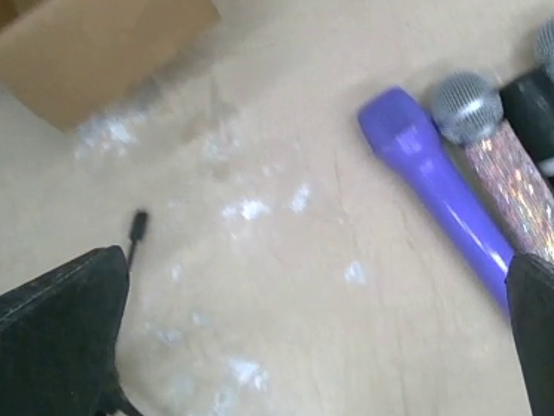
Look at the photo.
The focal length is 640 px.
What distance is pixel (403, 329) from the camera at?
Around 48.7 centimetres.
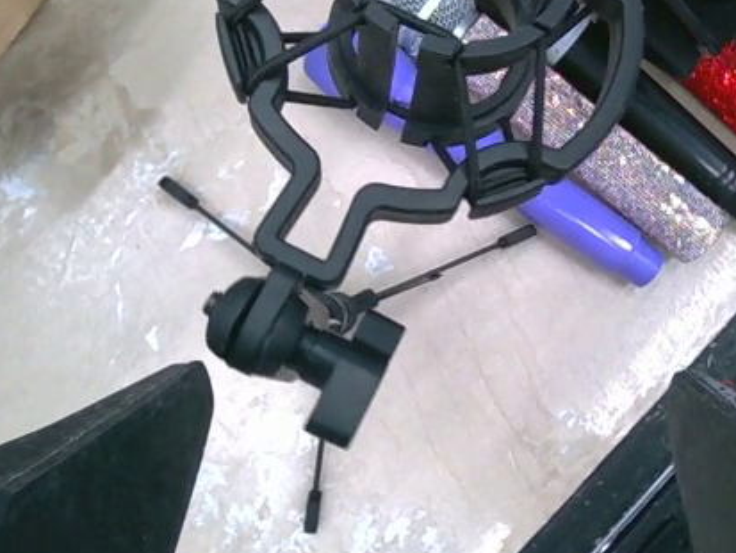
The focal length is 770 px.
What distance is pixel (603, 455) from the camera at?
Around 45.2 centimetres.
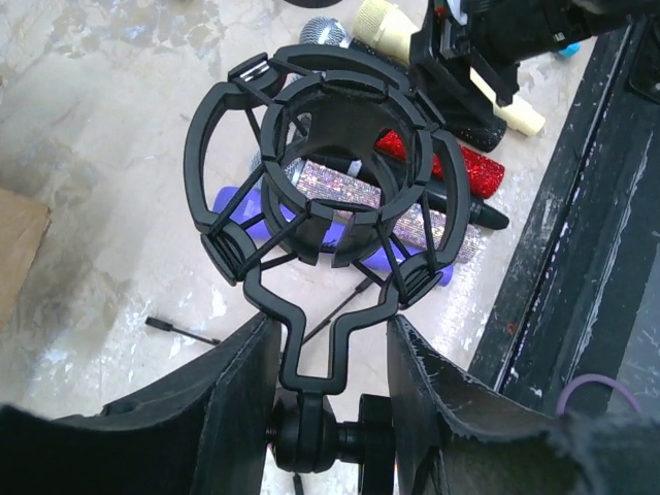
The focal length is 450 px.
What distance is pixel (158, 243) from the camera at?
Around 43.1 centimetres.
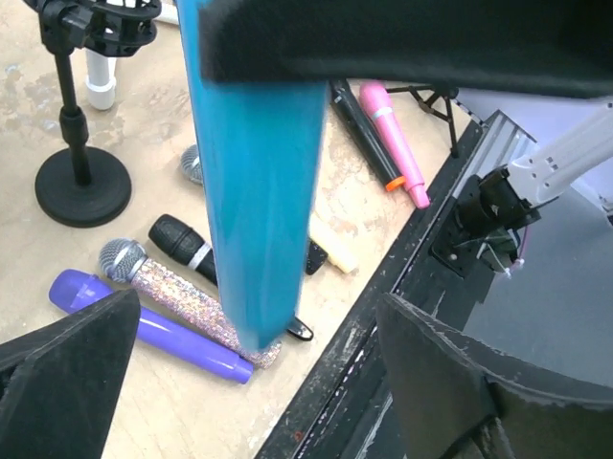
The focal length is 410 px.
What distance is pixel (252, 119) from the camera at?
Around 10.2 centimetres.
